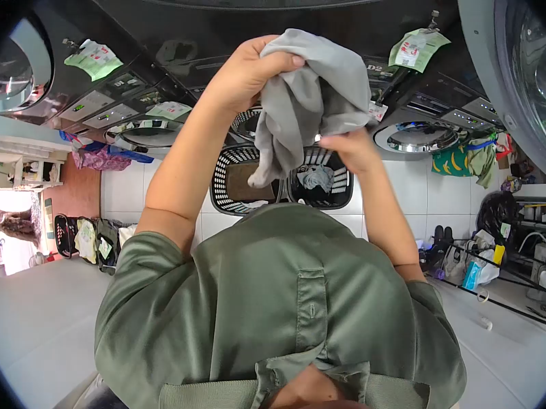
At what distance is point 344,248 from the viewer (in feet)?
0.767

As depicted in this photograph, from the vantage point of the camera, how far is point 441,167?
105.4 centimetres

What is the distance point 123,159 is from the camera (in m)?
1.483

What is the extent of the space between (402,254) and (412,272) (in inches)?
1.55

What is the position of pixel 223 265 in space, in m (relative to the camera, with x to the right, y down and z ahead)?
(-0.049, 0.060, 0.196)

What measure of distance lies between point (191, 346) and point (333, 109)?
0.344m

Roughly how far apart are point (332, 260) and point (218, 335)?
5.65 inches

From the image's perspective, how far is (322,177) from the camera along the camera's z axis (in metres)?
1.341

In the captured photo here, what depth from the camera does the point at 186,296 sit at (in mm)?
166

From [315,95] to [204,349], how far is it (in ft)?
0.930

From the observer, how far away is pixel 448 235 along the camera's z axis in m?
1.237

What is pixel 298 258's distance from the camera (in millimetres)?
225

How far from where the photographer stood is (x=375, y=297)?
0.591ft

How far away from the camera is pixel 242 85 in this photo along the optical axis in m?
0.176

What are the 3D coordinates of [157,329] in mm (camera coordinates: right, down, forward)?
(-98, 103, 132)

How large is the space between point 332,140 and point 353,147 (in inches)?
1.38

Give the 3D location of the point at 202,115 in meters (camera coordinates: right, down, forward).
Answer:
(-0.076, -0.095, 0.201)

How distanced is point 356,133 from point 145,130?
130.0cm
